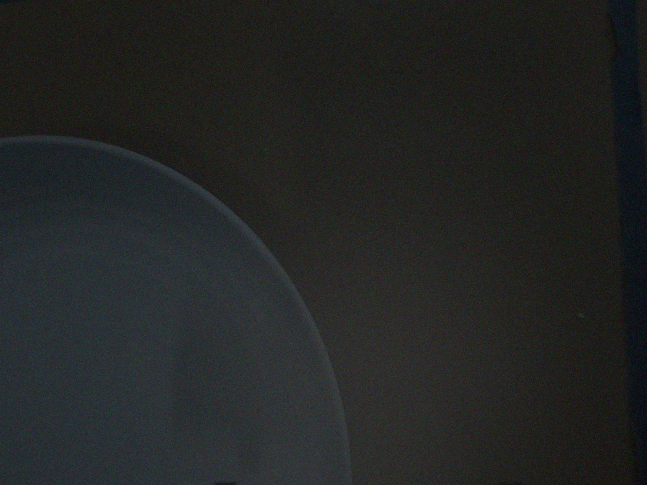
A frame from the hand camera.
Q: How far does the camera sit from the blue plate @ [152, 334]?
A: Close to 17.9 centimeters.
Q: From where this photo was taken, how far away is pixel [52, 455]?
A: I'd estimate 17.9 centimeters.
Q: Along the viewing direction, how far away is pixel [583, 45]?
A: Maybe 17.3 centimeters.
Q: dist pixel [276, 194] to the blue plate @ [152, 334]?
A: Looks like 7.1 centimeters.
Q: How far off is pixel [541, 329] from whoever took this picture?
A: Approximately 16.7 centimeters.
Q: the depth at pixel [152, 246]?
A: Its depth is about 17.9 centimeters.
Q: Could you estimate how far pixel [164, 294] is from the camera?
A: Depth: 17.9 centimeters.
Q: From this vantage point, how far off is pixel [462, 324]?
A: Close to 17.0 centimeters.
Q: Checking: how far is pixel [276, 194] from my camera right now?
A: 18.2 centimeters, roughly.
